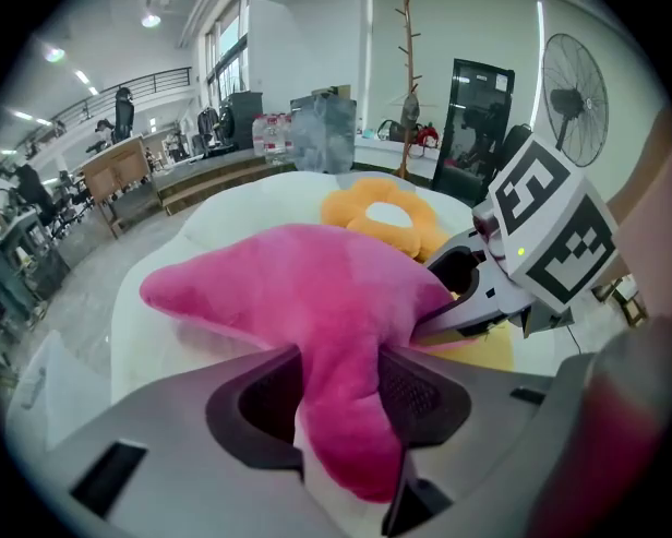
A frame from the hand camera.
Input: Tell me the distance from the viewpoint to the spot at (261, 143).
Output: 161 cm.
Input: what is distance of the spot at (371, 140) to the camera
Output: 155 cm.
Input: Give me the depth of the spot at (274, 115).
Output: 147 cm.
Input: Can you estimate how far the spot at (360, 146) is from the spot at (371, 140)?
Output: 16 cm.
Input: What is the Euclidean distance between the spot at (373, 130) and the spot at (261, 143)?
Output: 136 cm.
